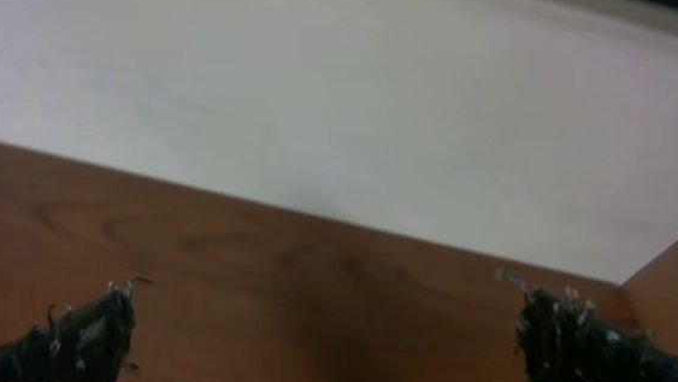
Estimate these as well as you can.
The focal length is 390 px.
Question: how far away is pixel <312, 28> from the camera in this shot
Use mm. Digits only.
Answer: 430

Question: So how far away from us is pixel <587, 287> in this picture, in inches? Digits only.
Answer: 25.7

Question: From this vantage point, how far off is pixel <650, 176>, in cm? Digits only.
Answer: 53.6

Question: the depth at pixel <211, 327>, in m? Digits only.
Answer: 0.444

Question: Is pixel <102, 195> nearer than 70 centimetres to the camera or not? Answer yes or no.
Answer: Yes.

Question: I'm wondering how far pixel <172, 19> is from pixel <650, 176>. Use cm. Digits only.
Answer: 63.4

